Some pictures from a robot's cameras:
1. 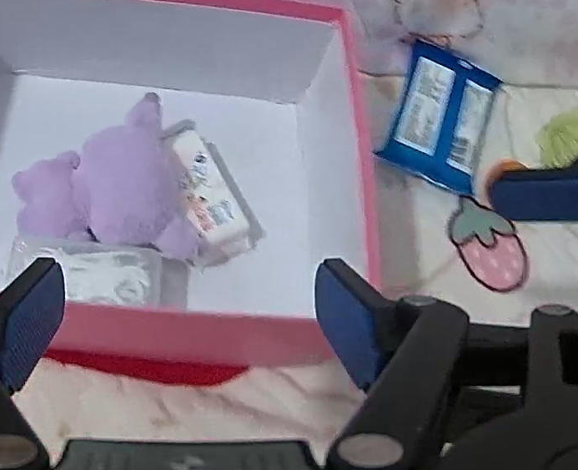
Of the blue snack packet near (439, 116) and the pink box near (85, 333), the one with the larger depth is the blue snack packet.
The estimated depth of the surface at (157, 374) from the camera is 0.358 m.
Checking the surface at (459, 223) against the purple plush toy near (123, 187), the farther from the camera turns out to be the surface at (459, 223).
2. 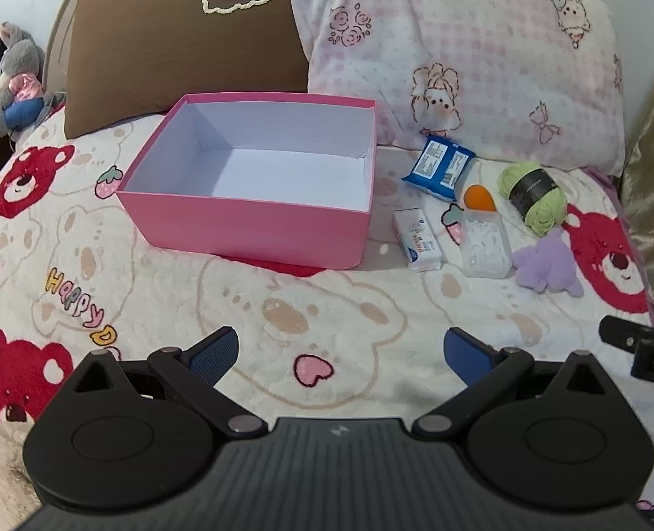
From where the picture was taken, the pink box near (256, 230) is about 0.318 m away.
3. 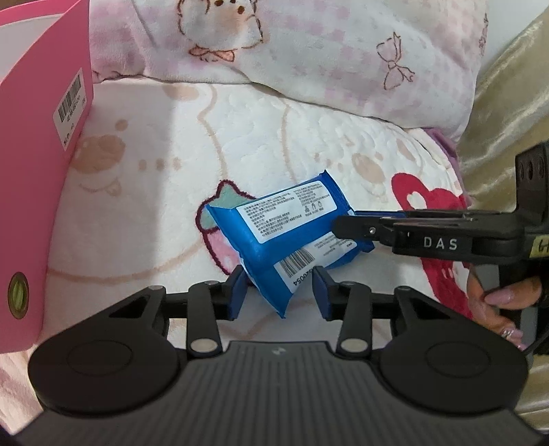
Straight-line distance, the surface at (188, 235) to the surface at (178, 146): 0.075 m.
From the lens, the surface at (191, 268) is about 0.158 m away.
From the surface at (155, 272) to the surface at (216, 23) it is 0.216 m.
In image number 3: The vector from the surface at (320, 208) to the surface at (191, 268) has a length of 0.103 m.
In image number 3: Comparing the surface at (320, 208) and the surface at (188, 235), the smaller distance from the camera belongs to the surface at (188, 235).
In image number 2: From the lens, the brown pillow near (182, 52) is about 0.450 m away.
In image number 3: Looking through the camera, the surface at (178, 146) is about 0.191 m away.
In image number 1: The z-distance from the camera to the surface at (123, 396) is 0.344 m.
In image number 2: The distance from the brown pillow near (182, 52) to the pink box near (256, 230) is 0.419 m.
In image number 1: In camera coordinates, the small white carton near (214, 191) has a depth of 0.401 m.
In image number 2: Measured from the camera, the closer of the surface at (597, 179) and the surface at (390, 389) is the surface at (390, 389).
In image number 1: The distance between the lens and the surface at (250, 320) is 0.288 m.
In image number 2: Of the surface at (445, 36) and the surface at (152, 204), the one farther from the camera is the surface at (445, 36).
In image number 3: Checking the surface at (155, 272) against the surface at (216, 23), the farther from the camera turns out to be the surface at (216, 23).
